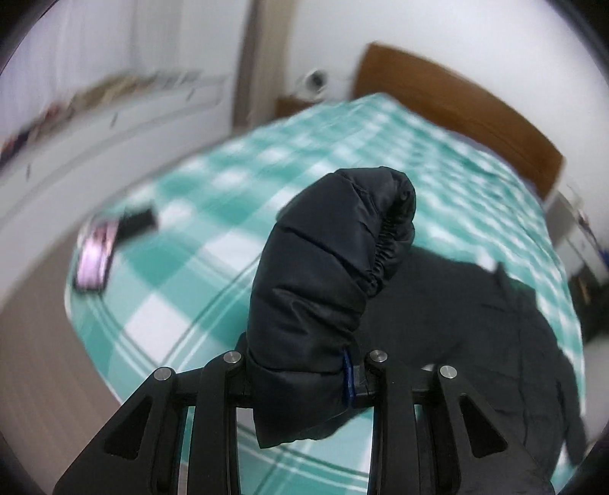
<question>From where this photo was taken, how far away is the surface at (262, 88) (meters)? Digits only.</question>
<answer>1.605</answer>
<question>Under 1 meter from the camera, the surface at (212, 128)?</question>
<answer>no</answer>
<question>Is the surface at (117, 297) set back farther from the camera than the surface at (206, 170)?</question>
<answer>no</answer>
